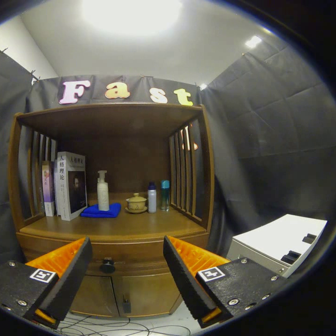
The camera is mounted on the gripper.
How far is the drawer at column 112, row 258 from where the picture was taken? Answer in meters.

Approximately 0.28 meters.

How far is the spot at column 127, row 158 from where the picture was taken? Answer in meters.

Approximately 0.68 meters.

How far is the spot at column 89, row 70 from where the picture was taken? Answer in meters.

Approximately 1.53 meters.

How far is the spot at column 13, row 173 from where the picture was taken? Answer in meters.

Approximately 0.24 meters.

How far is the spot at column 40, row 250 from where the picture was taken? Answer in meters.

Approximately 0.23 meters.

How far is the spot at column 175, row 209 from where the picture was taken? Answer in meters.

Approximately 0.62 meters.

